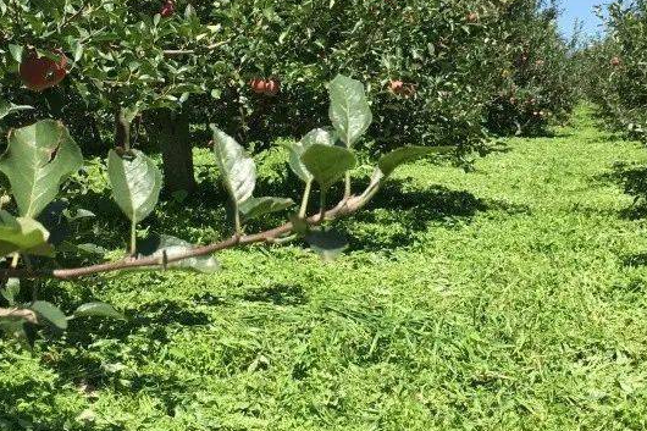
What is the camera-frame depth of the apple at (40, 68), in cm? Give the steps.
Edges: (19, 71), (68, 71)
Physical span parallel to the image plane ≈ 12.7 cm
Span in the image = 68 − 19 = 49 px
Focal length ≈ 820 px
Distance = focal length × physical span / span in the image = 820 × 12.7 / 49 = 212.5 cm
